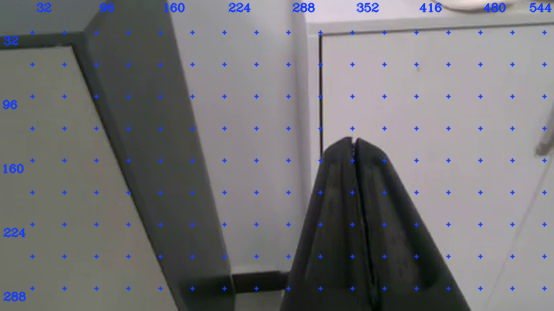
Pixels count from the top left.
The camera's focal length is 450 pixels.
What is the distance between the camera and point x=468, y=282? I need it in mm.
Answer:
604mm
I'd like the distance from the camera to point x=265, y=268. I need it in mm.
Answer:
1037mm
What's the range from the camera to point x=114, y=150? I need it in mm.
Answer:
463mm
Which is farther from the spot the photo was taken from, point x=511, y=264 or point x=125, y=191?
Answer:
point x=511, y=264
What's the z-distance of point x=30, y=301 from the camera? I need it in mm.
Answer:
608mm
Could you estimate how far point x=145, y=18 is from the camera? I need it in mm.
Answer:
566mm
